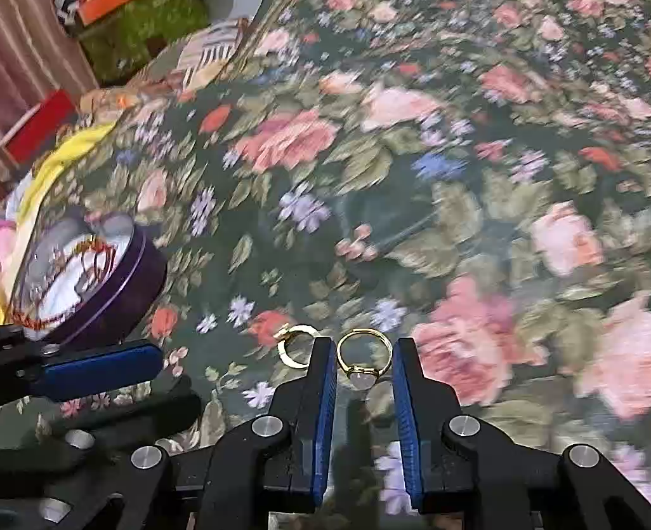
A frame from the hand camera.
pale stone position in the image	(x=361, y=380)
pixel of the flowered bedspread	(x=529, y=165)
